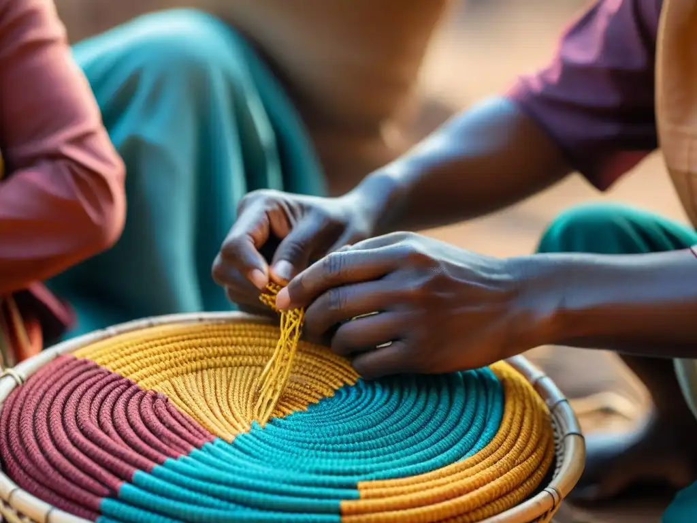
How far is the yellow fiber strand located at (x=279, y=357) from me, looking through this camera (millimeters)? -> 766 millimeters
